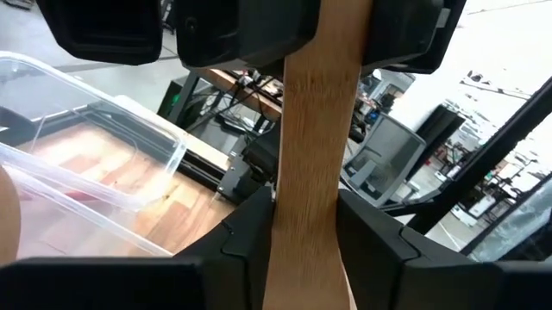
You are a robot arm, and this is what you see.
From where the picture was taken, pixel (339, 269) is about 0.10 meters away.
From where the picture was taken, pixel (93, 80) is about 2.31 meters away.
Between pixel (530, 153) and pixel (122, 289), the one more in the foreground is pixel (122, 289).
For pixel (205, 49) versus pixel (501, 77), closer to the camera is pixel (205, 49).
